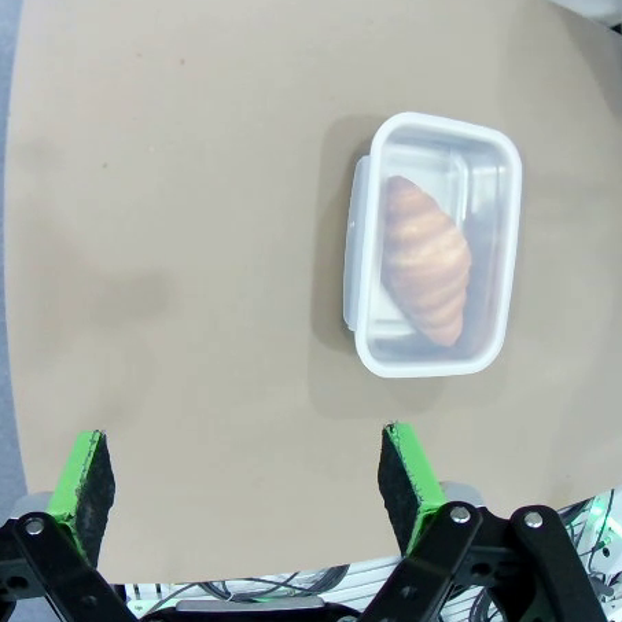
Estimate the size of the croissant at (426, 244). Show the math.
True size ≈ 12.1 cm
Endpoints: (425, 333), (428, 195)
Size in pixels = √((428 − 425)² + (333 − 195)²) = 138 px
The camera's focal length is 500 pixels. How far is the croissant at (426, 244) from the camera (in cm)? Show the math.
Depth = focal length × true size / size in pixels = 500 × 12.1 / 138 = 43.8 cm
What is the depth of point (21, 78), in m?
0.320
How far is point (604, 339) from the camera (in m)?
0.490
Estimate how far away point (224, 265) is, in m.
0.383
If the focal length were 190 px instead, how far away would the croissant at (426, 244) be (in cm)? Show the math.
Depth = focal length × true size / size in pixels = 190 × 12.1 / 138 = 16.7 cm
